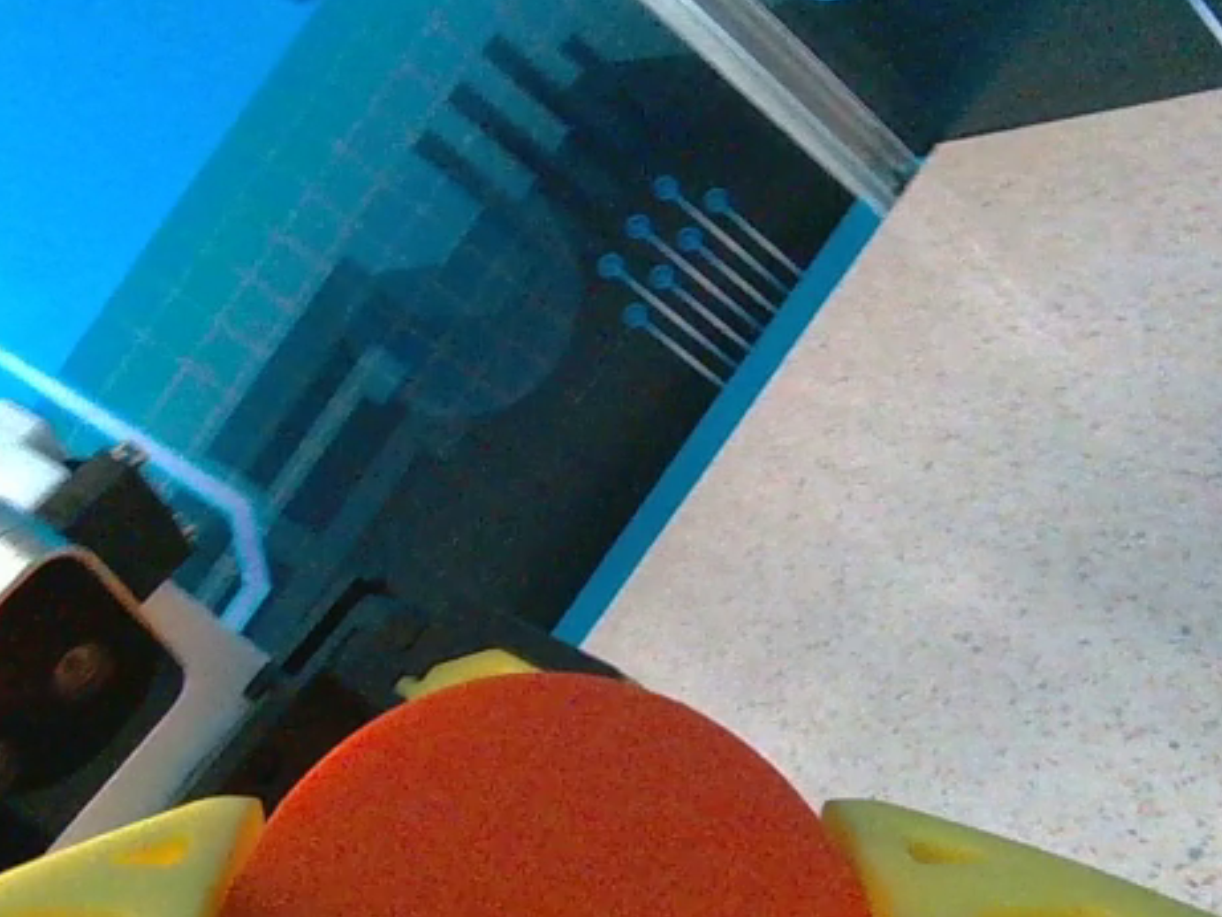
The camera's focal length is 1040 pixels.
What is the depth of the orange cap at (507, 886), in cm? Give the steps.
True span ≈ 4.7 cm
Opposite edges: (229, 886), (860, 886)
Apparent span = 860 − 229 = 631 px
Distance = focal length × true span / apparent span = 1040 × 4.7 / 631 = 7.7 cm
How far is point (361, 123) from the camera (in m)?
0.737
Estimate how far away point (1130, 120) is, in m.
0.583
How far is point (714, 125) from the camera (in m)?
0.804
